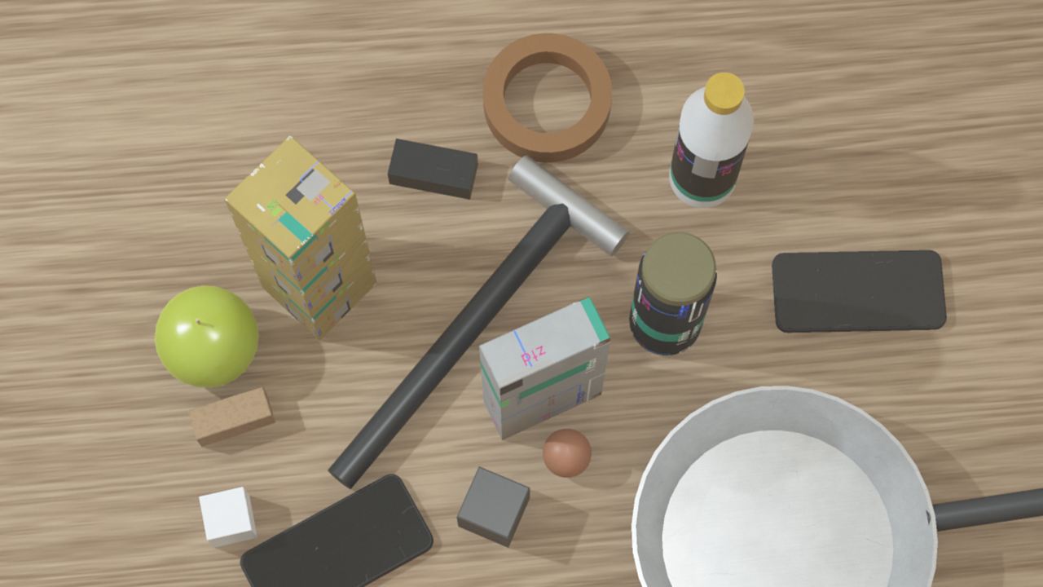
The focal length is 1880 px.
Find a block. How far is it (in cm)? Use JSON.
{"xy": [228, 517], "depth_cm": 148.8}
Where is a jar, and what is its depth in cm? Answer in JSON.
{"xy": [672, 293], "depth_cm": 142.3}
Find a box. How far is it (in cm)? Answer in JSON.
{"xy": [304, 236], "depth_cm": 136.6}
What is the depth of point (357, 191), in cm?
160.9
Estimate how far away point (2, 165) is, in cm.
161.6
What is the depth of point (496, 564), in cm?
151.3
